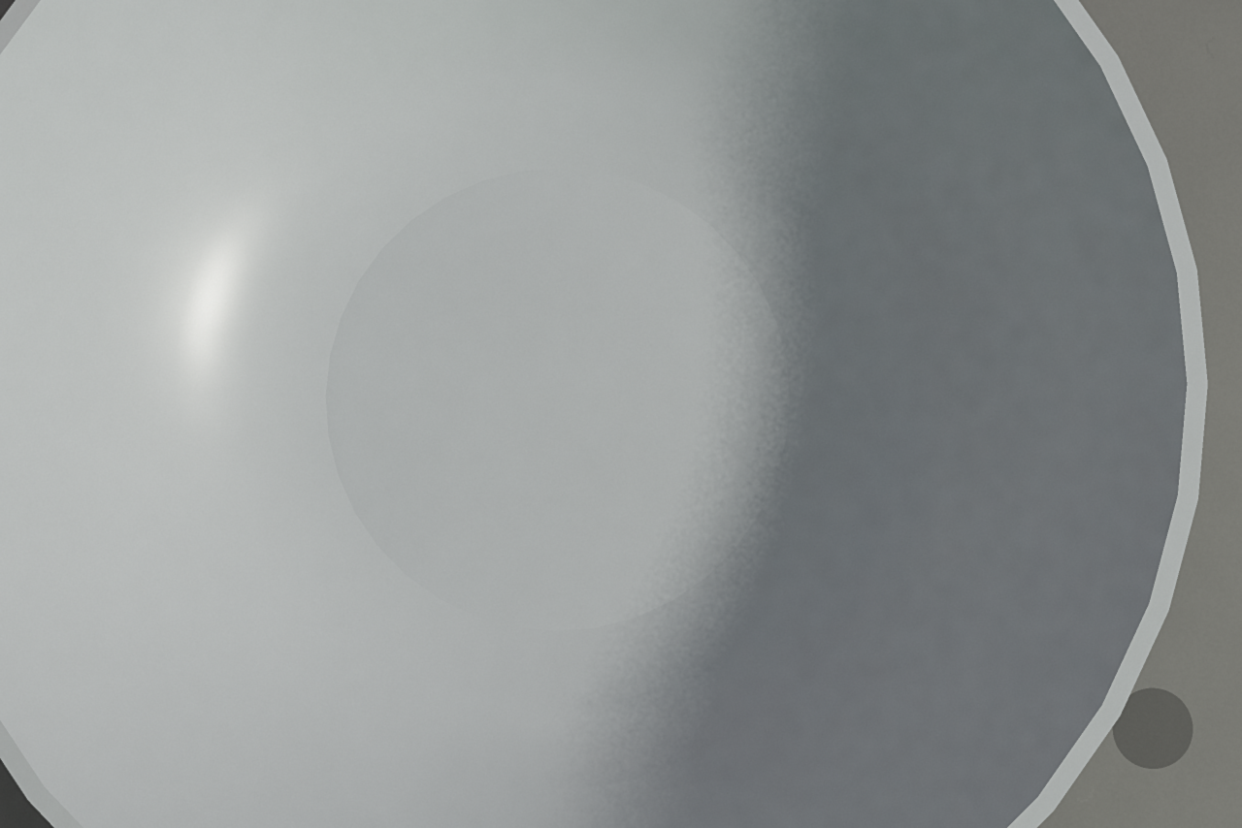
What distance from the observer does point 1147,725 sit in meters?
0.331

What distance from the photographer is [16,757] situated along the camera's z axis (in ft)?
0.906

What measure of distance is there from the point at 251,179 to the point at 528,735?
104 mm

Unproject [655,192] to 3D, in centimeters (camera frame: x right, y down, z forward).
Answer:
(0.6, -3.8, 33.2)

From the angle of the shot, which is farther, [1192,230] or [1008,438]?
[1192,230]

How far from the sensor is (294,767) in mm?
309

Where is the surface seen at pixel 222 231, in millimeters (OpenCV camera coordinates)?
(-67, -31, 323)

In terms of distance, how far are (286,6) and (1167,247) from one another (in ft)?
0.473

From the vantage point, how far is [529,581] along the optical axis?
1.076ft

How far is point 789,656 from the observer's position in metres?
0.321

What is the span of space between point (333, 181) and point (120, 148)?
0.124 ft

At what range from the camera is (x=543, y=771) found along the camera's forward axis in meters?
0.318

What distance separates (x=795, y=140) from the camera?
1.068 ft

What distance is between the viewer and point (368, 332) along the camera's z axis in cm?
33.0

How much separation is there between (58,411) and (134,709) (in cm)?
4.9

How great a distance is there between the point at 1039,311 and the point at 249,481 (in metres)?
0.134

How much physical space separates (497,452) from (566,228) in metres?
0.040

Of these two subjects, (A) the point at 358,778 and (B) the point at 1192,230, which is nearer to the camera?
(A) the point at 358,778

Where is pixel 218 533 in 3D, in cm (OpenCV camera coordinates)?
(-6.7, 2.0, 32.1)

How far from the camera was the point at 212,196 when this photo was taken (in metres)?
0.320
